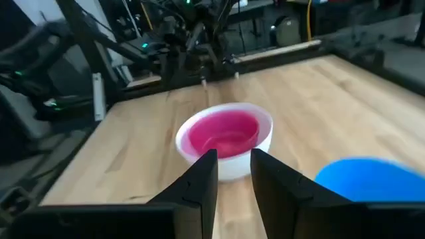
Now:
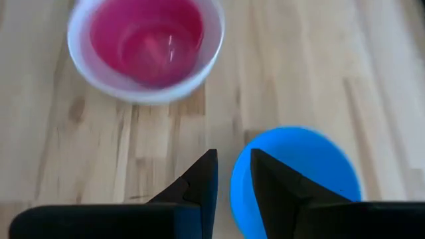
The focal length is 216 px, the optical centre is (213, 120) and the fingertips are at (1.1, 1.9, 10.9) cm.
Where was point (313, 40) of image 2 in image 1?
[336, 122]
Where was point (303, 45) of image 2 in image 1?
[330, 127]
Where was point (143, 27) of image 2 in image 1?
[218, 138]
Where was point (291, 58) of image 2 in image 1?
[326, 135]
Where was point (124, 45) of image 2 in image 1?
[206, 145]
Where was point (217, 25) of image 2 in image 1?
[267, 124]
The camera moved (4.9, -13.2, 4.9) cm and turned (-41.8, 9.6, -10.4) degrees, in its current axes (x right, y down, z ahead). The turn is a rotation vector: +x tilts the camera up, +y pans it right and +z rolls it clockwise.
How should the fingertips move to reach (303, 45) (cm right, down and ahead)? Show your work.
In image 1: (330, 127)
Lens distortion: small
Corrected for the turn = (330, 127) rotated by (41.8, -9.6, 10.4) degrees = (320, -27)
Disparity in y = -27 − 45 = -72 px
Pixels from centre = -27 − 120 = -147 px
Depth = (focal length × move down − pixels from centre × move ahead) ÷ disparity = (216 × (-13.2) − (-147) × 4.9) ÷ (-72) = (-2851.2 − (-720.3)) ÷ (-72) = -2130.9 ÷ (-72) = 29.6 cm
Right of the camera = (x − centre x) × depth ÷ focal length = (303 − 213) × 29.6 ÷ 216 = 12.3 cm
Down from the camera = (y − centre y) × depth ÷ focal length = (45 − 120) × 29.6 ÷ 216 = -10.3 cm
Offset = (right, down, depth) − fingertips = (12.3, -10.3, 29.6) − (1.1, 1.9, 10.9) = (11.2, -12.2, 18.7) cm
If I closed now, would that point be between the fingertips? no
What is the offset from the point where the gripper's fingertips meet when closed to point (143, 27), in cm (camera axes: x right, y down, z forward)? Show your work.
In image 1: (218, 138)
Lens distortion: small
Corrected for the turn = (218, 138) rotated by (41.8, -9.6, 10.4) degrees = (190, -47)
Disparity in y = -47 − 27 = -74 px
Pixels from centre = -47 − 120 = -167 px
Depth = (focal length × move down − pixels from centre × move ahead) ÷ disparity = (216 × (-13.2) − (-167) × 4.9) ÷ (-74) = (-2851.2 − (-818.3)) ÷ (-74) = -2032.9 ÷ (-74) = 27.5 cm
Right of the camera = (x − centre x) × depth ÷ focal length = (143 − 213) × 27.5 ÷ 216 = -8.9 cm
Down from the camera = (y − centre y) × depth ÷ focal length = (27 − 120) × 27.5 ÷ 216 = -11.8 cm
Offset = (right, down, depth) − fingertips = (-8.9, -11.8, 27.5) − (1.1, 1.9, 10.9) = (-10.0, -13.7, 16.6) cm
If I closed now, would that point be between the fingertips? no
